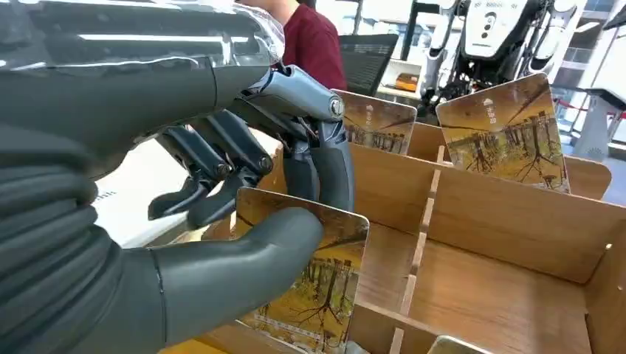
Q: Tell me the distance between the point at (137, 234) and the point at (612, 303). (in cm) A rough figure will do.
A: 27
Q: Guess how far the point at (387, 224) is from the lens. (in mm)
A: 205
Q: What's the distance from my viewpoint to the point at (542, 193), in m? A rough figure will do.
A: 0.16
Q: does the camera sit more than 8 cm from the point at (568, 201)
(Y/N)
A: Y.
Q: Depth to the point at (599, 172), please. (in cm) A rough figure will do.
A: 17
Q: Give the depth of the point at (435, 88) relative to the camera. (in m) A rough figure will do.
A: 1.55
